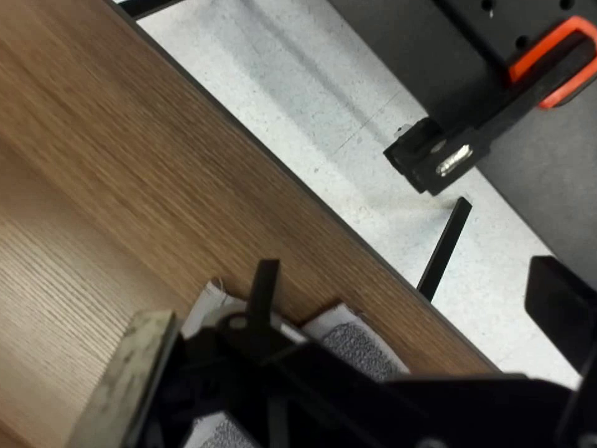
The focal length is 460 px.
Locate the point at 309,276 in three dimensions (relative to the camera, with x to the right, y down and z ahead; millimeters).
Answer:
(7, 33, 287)

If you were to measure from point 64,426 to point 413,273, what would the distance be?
0.892 m

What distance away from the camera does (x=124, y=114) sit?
0.924 feet

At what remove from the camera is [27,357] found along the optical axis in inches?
13.23

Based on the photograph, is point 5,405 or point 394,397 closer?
point 394,397

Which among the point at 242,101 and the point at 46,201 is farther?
the point at 242,101

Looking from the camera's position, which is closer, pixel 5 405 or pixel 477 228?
pixel 5 405

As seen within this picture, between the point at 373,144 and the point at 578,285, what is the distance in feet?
3.089

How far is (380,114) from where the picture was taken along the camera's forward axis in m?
1.023

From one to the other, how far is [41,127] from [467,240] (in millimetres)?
919

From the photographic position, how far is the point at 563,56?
0.229 m

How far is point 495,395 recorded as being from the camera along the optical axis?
0.088 metres

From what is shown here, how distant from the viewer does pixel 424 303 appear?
0.927 feet

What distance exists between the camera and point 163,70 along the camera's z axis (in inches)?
10.70

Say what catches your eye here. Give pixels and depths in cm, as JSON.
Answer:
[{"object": "towel", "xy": [357, 349], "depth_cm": 28.8}]

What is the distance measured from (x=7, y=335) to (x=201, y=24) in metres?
0.879

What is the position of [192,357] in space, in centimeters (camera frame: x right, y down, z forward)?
(-2.5, 3.2, 11.1)

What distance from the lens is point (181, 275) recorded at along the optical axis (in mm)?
301
